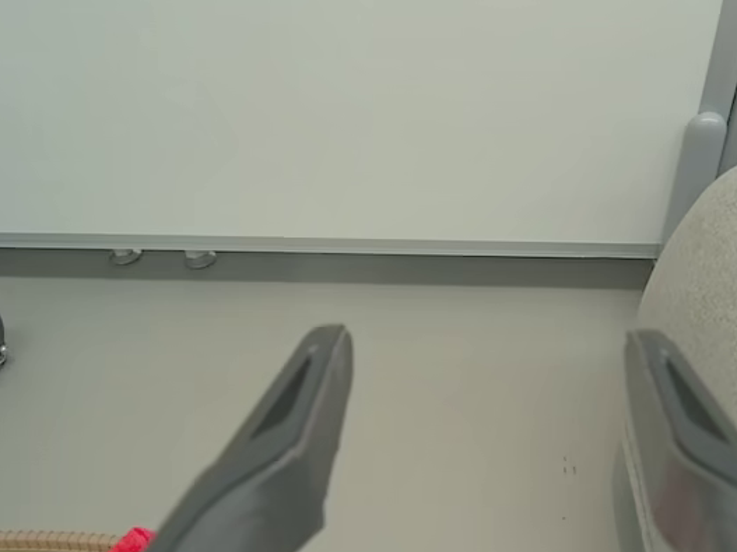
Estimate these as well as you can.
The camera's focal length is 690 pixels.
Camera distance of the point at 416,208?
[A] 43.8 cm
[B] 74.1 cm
B
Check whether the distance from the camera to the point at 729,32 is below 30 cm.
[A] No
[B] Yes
A
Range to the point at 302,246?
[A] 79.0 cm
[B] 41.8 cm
A
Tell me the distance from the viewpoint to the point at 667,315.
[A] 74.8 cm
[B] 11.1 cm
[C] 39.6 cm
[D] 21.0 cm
C
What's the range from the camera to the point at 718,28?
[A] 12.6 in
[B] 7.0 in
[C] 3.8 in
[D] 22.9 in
D
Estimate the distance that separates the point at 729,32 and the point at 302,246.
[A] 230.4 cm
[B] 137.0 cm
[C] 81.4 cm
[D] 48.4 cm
D
